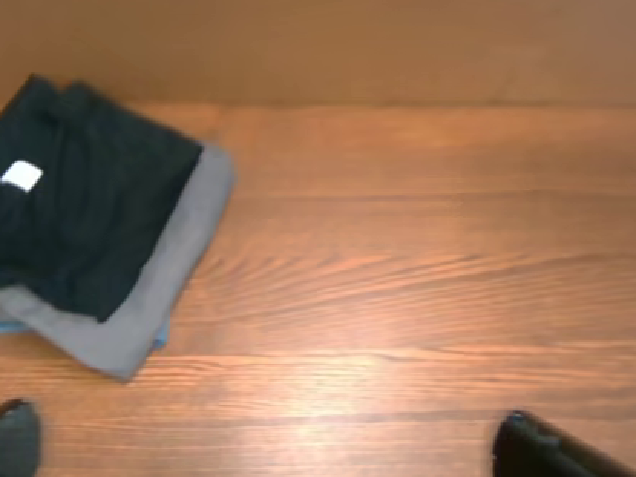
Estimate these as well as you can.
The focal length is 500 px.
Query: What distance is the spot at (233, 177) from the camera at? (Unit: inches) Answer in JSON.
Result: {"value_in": 24.0}
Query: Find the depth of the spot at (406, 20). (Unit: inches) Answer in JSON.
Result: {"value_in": 24.9}
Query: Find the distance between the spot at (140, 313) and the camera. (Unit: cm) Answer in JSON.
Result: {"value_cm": 50.8}
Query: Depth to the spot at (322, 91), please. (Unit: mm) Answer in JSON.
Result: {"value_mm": 727}
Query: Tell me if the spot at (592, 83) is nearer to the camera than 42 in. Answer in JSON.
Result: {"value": true}
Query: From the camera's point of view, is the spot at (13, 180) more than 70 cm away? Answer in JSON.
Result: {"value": false}
